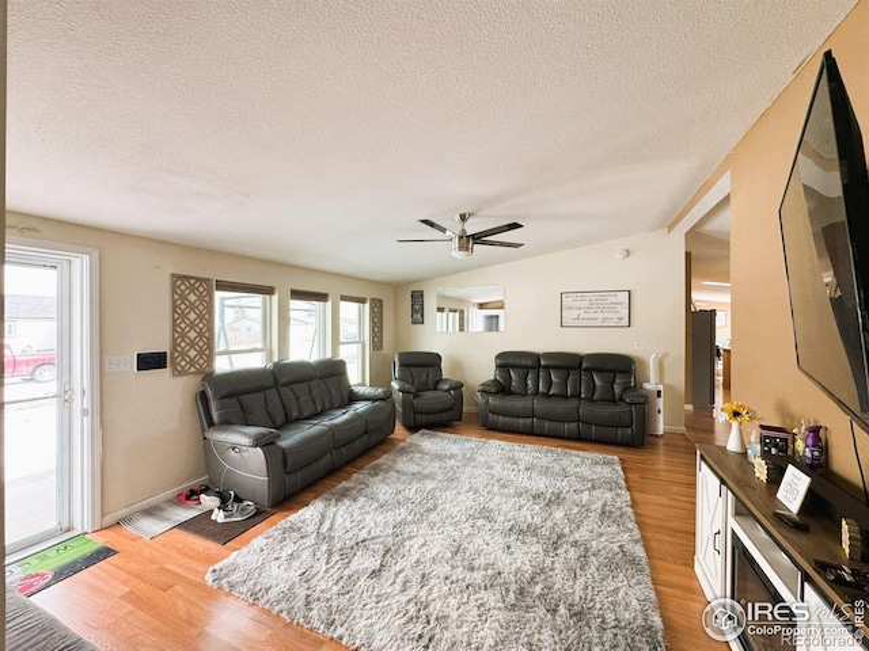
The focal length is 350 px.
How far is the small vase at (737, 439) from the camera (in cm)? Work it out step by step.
Edges: (732, 422), (738, 453)
True size ≈ 17.5 cm
Size in pixels = √((738 − 732)² + (453 − 422)²) = 32 px
Depth = focal length × true size ÷ size in pixels = 350 × 17.5 ÷ 32 = 191.4 cm
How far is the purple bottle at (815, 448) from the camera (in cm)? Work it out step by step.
Edges: (816, 425), (816, 471)
True size ≈ 18.6 cm
Size in pixels = 471 − 425 = 46 px
Depth = focal length × true size ÷ size in pixels = 350 × 18.6 ÷ 46 = 141.5 cm
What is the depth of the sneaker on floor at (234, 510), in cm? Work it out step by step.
Edges: (212, 515), (257, 509)
True size ≈ 33.8 cm
Size in pixels = √((257 − 212)² + (515 − 509)²) = 45 px
Depth = focal length × true size ÷ size in pixels = 350 × 33.8 ÷ 45 = 262.9 cm
